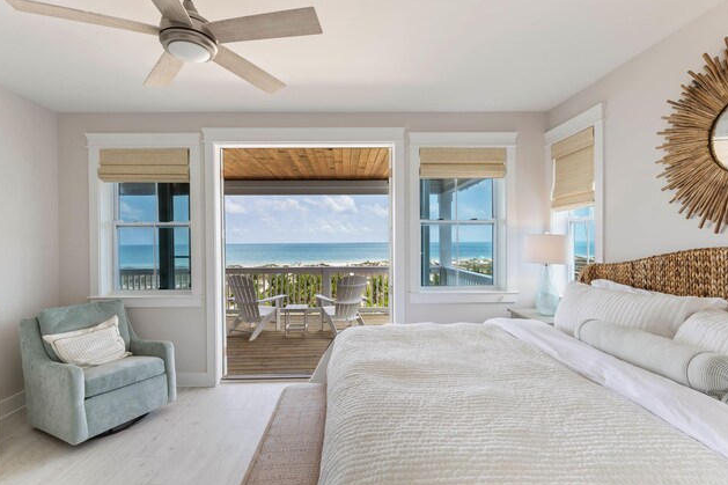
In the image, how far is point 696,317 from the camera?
62.1 inches

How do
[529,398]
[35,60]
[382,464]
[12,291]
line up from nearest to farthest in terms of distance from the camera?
[382,464], [529,398], [35,60], [12,291]

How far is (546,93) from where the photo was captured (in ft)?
9.69

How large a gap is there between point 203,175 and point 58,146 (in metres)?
1.33

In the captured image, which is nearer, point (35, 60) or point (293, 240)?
point (35, 60)

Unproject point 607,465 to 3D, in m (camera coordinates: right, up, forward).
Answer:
(0.60, -0.55, 0.88)

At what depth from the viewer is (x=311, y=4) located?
1.81 m

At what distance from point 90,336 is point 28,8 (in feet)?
7.31

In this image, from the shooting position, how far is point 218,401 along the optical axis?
9.99 feet

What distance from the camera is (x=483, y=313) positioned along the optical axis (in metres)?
3.39

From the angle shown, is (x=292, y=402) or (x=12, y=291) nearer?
(x=292, y=402)

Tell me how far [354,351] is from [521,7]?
1963 mm

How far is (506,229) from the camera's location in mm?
3411

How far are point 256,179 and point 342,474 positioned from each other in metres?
6.17

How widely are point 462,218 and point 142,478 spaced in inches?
123

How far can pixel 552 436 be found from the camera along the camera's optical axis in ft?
3.29

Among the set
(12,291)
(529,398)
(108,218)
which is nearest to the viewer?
(529,398)

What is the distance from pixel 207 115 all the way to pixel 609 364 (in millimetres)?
3497

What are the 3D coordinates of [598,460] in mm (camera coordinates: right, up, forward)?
(594, -550, 905)

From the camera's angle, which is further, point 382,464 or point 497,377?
point 497,377

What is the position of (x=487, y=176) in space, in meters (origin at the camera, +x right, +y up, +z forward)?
(1.17, 0.62, 3.40)

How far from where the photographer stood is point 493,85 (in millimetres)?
2789

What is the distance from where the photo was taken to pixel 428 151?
3364 millimetres
